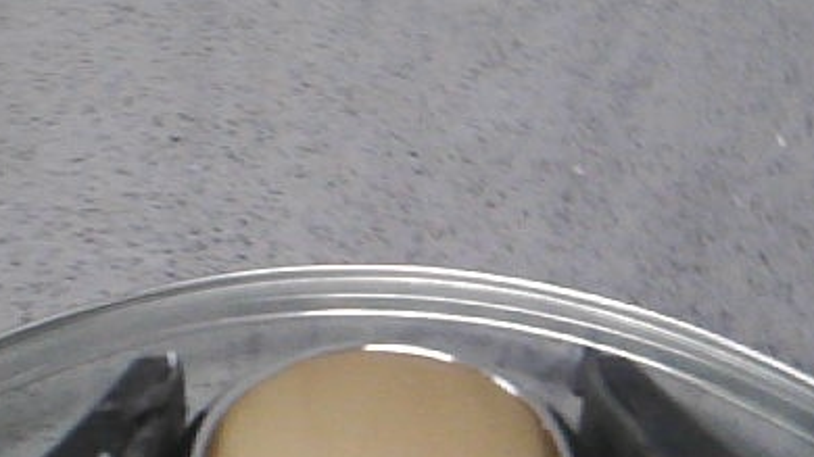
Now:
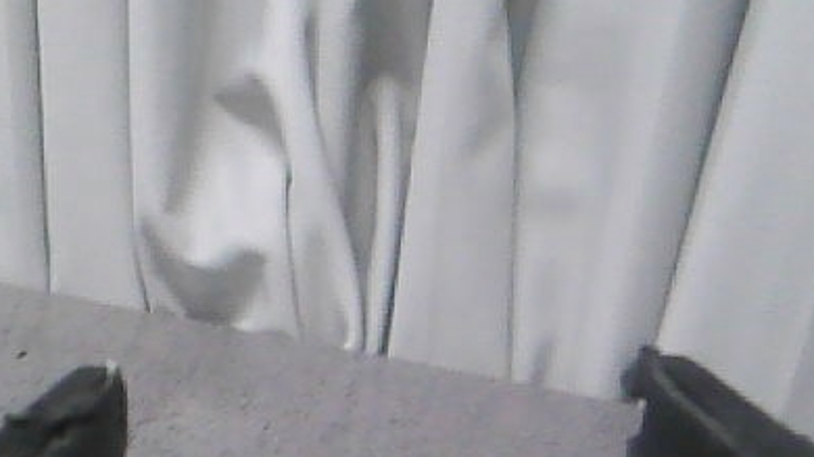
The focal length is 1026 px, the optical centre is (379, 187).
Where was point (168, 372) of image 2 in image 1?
out of view
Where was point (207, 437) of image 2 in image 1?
out of view
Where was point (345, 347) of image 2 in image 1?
out of view
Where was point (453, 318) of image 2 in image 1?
out of view
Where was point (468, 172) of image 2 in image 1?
out of view
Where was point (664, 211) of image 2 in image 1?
out of view
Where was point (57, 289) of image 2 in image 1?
out of view
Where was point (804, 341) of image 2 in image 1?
out of view
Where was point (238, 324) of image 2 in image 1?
out of view
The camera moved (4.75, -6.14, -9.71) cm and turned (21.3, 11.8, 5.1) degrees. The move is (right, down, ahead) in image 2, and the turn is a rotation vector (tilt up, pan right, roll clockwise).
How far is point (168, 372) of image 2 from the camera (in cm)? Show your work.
In image 1: out of view, so can't triangulate
Depth ~ 61.6 cm
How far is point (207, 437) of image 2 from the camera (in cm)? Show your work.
In image 1: out of view, so can't triangulate
Depth ~ 55.0 cm
